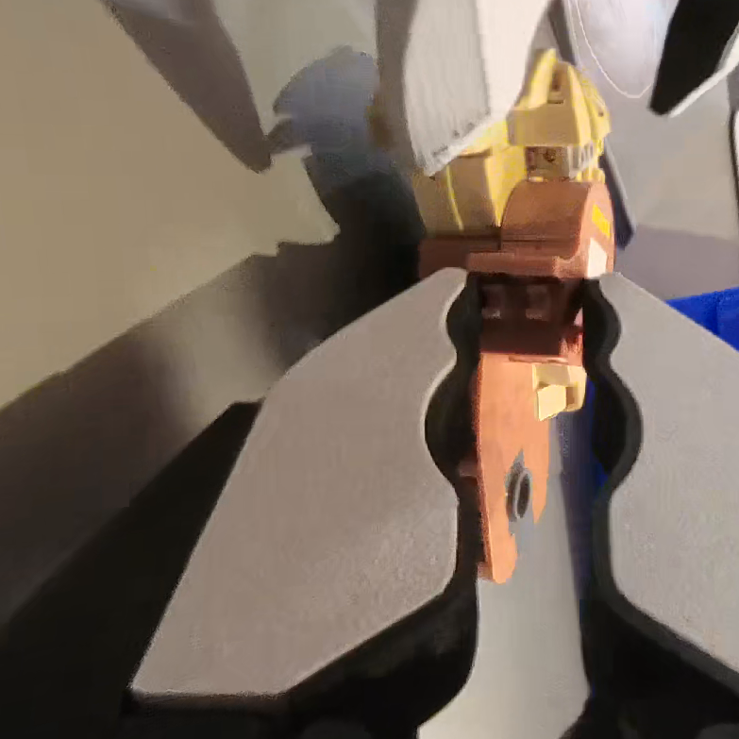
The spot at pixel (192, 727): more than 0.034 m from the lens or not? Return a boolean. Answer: True
